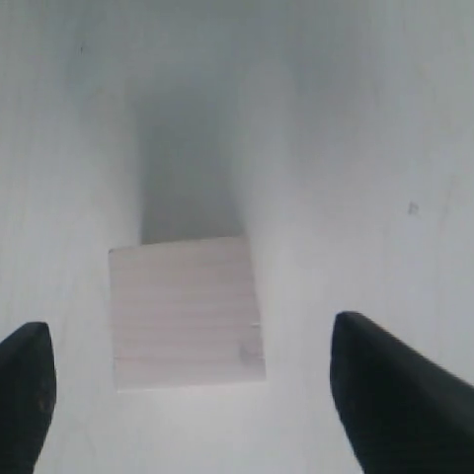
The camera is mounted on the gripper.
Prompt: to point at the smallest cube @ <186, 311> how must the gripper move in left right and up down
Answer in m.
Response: 0.001 to the left / 0.005 up

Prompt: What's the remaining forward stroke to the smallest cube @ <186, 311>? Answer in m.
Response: 0.012

